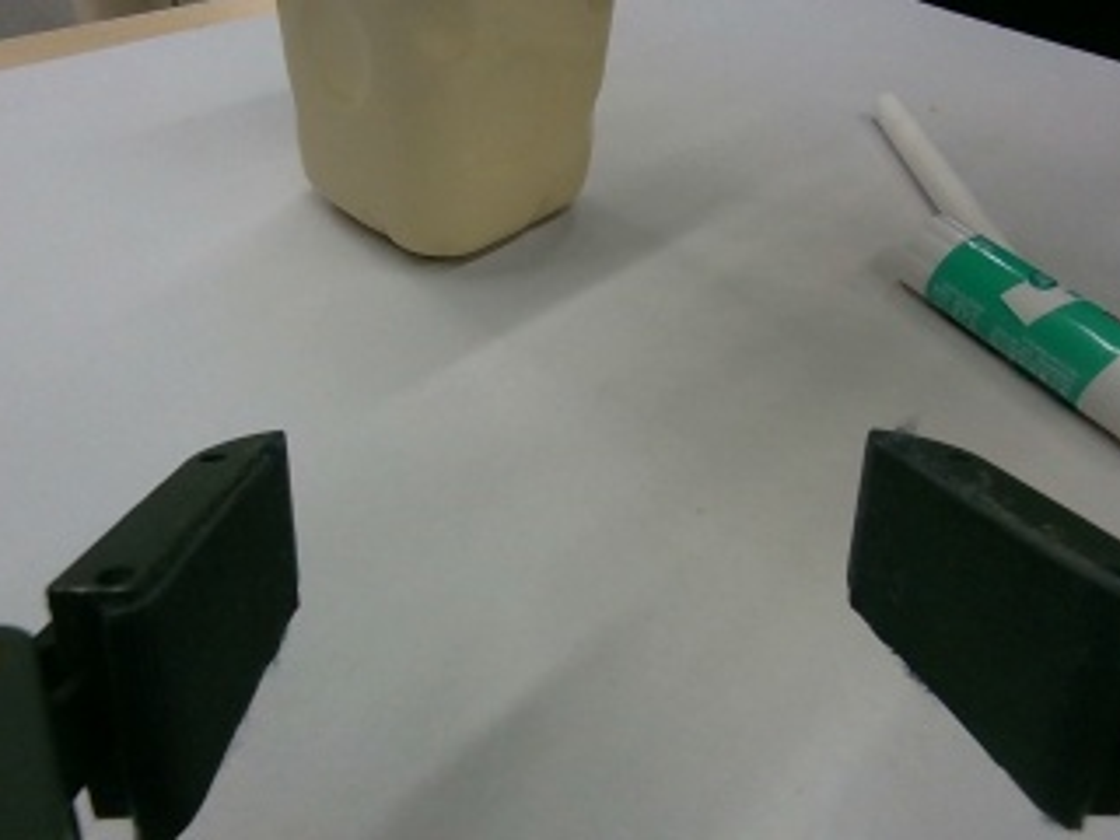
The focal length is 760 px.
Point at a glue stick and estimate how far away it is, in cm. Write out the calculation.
Position in the image: (1118, 376)
Edges: (1039, 379), (1088, 302)
Size in the image = sqrt((1088 - 1039)^2 + (379 - 302)^2) = 91 px
Physical size: about 2.5 cm
Depth = focal length * physical size / size in the image = 760 * 2.5 / 91 = 20.9 cm
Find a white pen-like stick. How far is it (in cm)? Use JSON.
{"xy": [943, 187], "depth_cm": 30.5}
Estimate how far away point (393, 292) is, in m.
0.24
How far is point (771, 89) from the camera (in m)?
0.39
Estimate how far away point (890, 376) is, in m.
0.23
